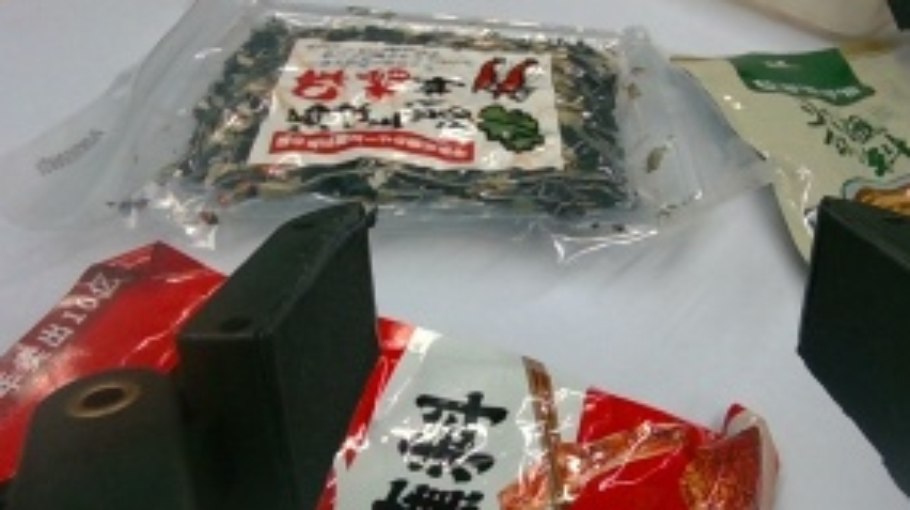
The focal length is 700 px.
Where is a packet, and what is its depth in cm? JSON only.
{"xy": [296, 107], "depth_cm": 28.4}
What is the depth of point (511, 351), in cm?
22.5
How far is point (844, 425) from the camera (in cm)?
21.7
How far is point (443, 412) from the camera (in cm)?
19.8
